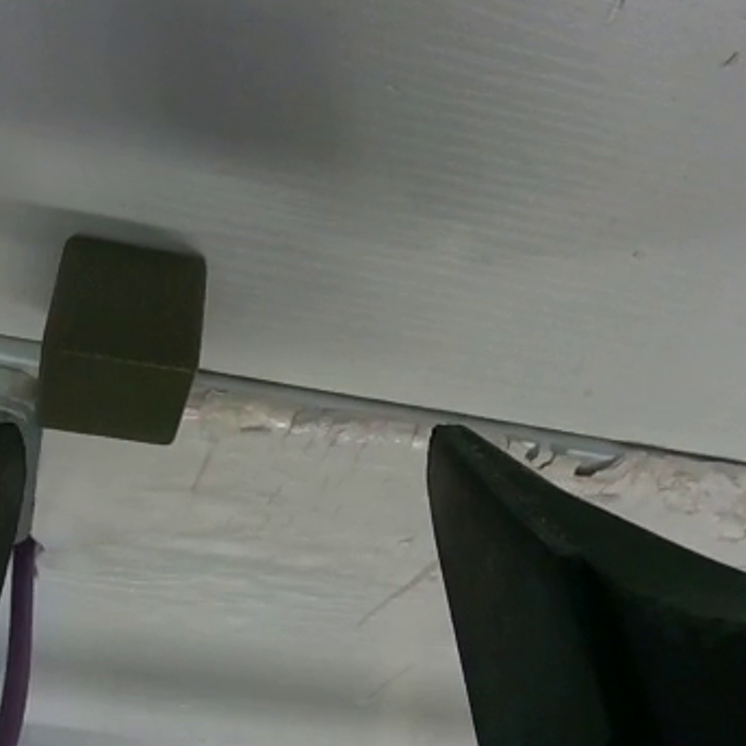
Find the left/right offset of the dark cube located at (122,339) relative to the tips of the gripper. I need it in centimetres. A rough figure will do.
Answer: 2 centimeters to the left
